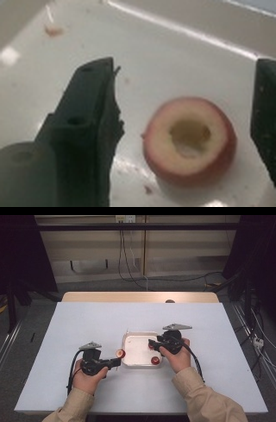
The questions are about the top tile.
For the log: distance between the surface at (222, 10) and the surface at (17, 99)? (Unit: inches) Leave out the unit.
3.7
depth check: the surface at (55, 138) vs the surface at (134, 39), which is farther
surface at (134, 39)
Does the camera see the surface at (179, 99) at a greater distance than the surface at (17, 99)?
no
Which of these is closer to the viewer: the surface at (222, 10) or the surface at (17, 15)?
surface at (222, 10)
